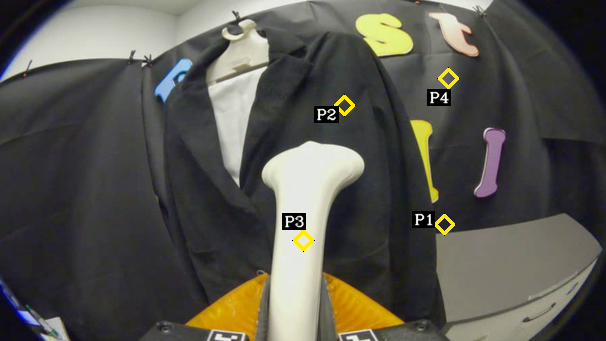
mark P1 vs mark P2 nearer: Mark P2.
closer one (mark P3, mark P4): Mark P3.
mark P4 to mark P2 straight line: 63.8 cm.
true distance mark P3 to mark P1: 75.5 cm.
